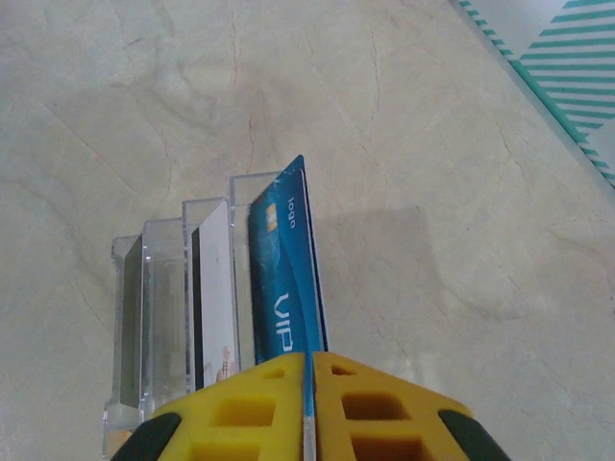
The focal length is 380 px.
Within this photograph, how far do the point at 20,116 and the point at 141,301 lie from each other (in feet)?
0.614

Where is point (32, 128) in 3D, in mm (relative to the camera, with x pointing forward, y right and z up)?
(264, -191, 73)

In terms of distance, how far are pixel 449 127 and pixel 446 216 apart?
0.243 feet

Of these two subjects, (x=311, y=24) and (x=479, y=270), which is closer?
(x=479, y=270)

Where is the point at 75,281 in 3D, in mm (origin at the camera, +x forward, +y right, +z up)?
(234, -142, -31)

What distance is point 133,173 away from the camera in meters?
0.259

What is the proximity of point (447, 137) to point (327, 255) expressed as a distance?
0.434 ft

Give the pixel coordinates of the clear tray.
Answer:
[144,317]

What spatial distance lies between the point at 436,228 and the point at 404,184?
38 millimetres

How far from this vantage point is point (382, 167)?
0.273 meters

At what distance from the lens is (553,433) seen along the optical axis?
225 millimetres

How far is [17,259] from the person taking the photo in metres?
0.235

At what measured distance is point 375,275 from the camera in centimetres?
24.8

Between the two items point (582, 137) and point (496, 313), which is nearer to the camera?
point (496, 313)

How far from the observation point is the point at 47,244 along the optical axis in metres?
0.240

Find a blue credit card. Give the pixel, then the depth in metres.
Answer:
(283,279), 0.138 metres

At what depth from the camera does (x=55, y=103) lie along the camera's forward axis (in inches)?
10.69

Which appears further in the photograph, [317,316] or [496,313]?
[496,313]

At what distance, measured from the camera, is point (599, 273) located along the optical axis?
25.9 centimetres
